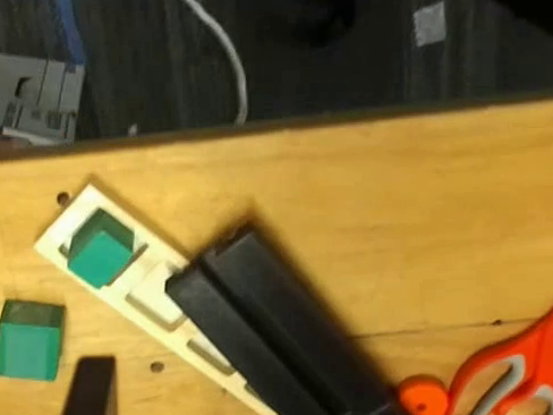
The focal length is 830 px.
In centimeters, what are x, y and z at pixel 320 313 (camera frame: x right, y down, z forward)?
(2.6, 6.4, 50.3)

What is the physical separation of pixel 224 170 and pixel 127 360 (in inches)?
5.73

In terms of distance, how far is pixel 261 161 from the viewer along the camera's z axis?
48.5cm

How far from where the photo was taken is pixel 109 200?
48.1 cm

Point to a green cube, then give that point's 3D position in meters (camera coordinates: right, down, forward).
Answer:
(102, 248), at (-0.099, 0.023, 0.464)

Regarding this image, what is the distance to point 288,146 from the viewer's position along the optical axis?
483 millimetres

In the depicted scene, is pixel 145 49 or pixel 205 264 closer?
pixel 205 264

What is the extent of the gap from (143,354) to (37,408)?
8.4cm

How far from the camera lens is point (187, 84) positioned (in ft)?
4.673

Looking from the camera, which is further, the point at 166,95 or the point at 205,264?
the point at 166,95

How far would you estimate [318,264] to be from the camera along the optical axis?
1.700ft

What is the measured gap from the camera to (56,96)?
4.110 feet

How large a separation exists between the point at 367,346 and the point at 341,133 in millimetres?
149

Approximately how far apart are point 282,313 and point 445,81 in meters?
1.052

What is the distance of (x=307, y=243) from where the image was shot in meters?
0.511

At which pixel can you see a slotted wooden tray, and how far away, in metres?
(184, 324), 0.517 metres

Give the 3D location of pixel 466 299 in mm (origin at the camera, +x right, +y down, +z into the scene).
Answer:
(119, 60, 541)

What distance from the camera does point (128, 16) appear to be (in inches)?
53.78
